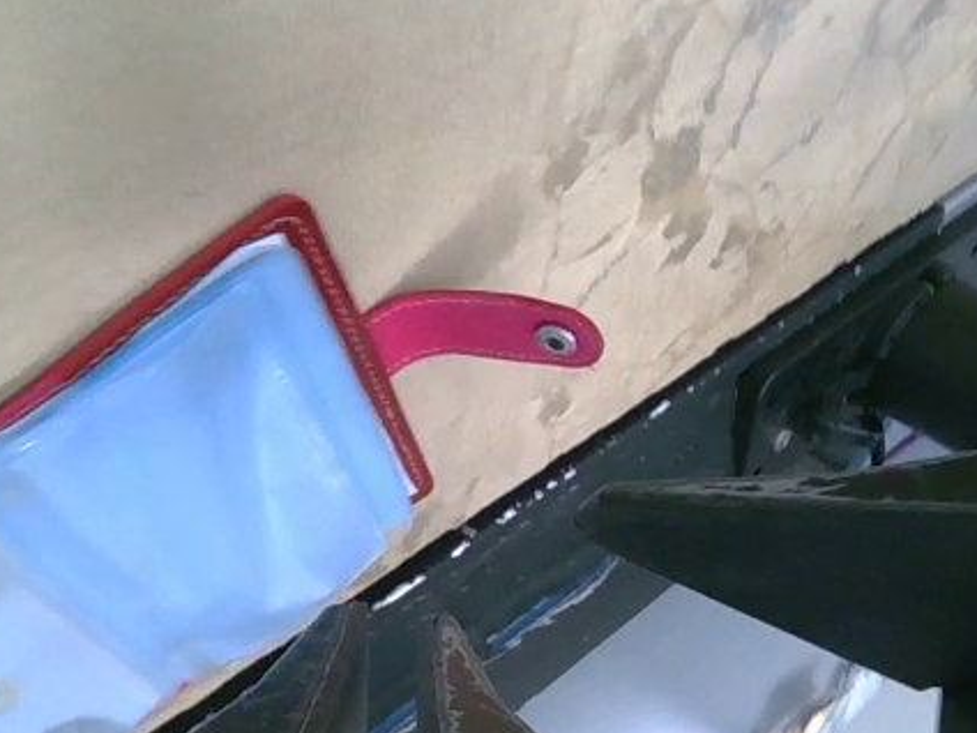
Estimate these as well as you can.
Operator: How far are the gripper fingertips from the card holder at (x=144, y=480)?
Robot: approx 7.7 centimeters
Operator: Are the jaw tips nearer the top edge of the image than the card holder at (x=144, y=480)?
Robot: no
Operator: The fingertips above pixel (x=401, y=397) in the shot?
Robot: no
